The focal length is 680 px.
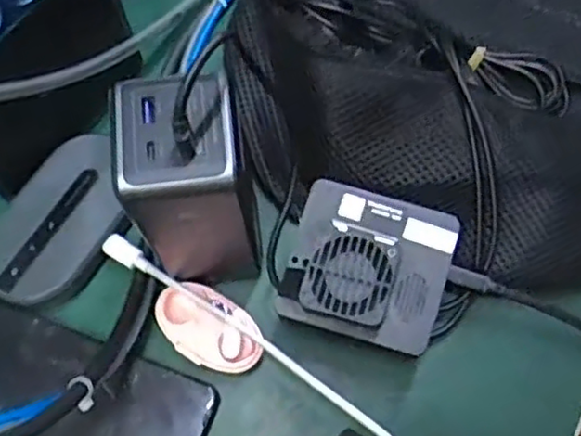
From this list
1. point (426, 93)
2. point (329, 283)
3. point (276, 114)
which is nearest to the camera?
point (329, 283)

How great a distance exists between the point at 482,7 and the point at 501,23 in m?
0.017

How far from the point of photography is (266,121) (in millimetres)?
396

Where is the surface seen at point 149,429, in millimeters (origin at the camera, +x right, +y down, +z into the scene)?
(-71, 106, 349)

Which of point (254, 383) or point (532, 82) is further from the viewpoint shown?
point (532, 82)

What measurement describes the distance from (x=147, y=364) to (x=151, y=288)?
0.129ft

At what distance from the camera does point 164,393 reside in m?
0.352

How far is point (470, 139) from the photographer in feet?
1.139

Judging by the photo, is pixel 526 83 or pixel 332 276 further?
pixel 526 83

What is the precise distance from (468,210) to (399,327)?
0.251 feet

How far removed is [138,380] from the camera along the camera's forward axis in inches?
14.01

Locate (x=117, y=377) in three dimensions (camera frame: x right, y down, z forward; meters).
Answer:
(-0.089, 0.082, 0.356)

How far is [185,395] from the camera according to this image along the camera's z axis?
350mm

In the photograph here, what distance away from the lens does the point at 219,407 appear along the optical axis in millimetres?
351

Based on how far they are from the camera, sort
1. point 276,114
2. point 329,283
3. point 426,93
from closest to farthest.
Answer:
point 329,283 < point 426,93 < point 276,114

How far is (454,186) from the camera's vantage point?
35.6 cm

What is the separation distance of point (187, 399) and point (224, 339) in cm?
3.6

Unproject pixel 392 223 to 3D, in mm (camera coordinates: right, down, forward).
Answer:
(50, 3, 335)

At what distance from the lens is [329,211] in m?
0.339

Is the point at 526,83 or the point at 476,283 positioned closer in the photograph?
the point at 476,283

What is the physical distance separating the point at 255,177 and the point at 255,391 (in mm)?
121

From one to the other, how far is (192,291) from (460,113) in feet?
0.547

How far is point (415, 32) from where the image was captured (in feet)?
1.246
